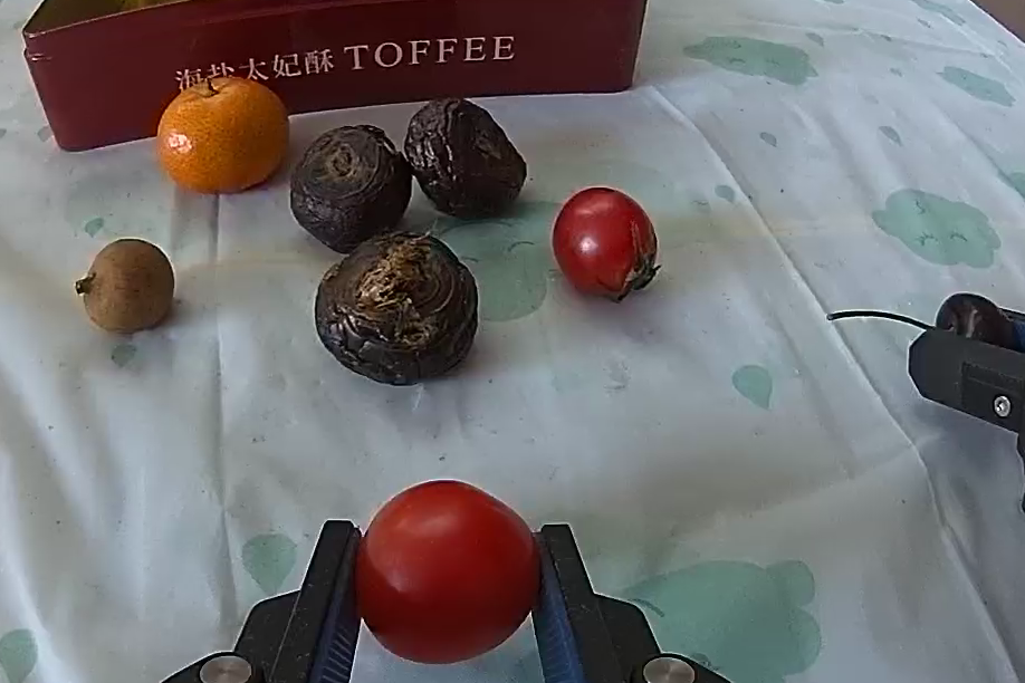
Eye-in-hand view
Mirror the photo across its vertical centre line. From the small brown fruit near 126,290, which way is the red tomato near 449,563 now, left or right?
Left
If the box drawn around the red tomato near 449,563 is expanded until it covers the small brown fruit near 126,290 too, which vertical edge of the box stays where it was, the right or left one?
Right
If the camera were focused on the red tomato near 449,563, would switching to the small brown fruit near 126,290 mean focusing farther away?
Yes
